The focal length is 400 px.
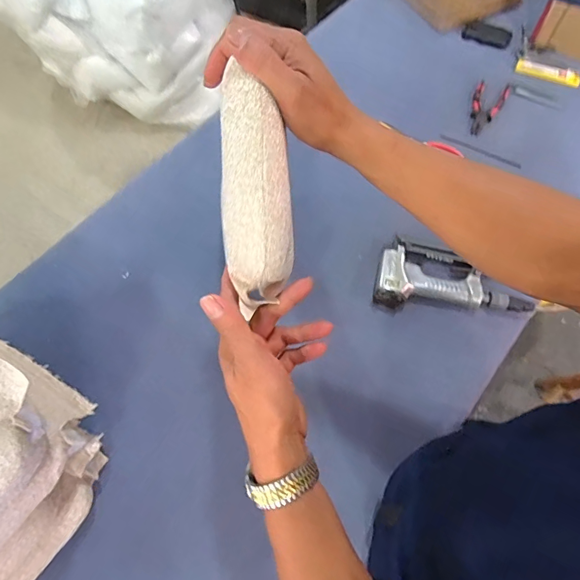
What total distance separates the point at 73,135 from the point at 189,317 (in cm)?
170.5

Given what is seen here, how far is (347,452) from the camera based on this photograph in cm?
61.0

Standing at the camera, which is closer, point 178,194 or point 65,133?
point 178,194

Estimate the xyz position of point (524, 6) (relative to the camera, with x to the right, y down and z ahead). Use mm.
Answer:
(564, -682, 972)

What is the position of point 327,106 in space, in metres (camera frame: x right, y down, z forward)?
(0.029, -0.142, 0.312)

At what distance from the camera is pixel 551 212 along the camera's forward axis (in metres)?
0.308

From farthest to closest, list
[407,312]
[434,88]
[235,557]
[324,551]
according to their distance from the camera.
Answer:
1. [434,88]
2. [407,312]
3. [235,557]
4. [324,551]

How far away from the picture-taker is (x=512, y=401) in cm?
131.6

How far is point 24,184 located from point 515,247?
219.4 cm

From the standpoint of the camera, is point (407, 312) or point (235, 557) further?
point (407, 312)

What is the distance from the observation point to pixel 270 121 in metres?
0.298

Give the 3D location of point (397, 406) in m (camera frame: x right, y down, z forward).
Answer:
(0.169, 0.183, 0.633)

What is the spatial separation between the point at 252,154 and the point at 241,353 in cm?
14.3

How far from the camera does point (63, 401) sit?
52.0 cm

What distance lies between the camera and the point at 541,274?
31.7 cm

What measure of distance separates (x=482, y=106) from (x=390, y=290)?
1.667 ft

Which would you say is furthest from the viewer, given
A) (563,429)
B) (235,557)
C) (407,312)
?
(407,312)

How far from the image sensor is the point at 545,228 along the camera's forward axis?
306 millimetres

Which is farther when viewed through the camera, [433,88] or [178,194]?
[433,88]

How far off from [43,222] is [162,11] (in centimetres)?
99.6

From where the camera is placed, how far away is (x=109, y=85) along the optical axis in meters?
1.703

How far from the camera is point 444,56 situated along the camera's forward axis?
0.950 m

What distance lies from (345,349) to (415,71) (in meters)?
0.690
